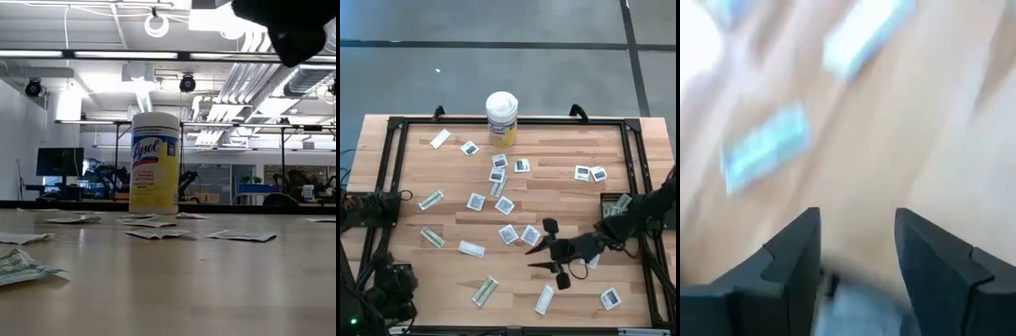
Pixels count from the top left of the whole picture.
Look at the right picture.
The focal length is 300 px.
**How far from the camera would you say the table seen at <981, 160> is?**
I'd say 21.4 centimeters.

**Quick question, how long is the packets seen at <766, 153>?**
I'd guess 9.1 centimeters.

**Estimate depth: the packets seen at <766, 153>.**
Roughly 26.7 centimeters.

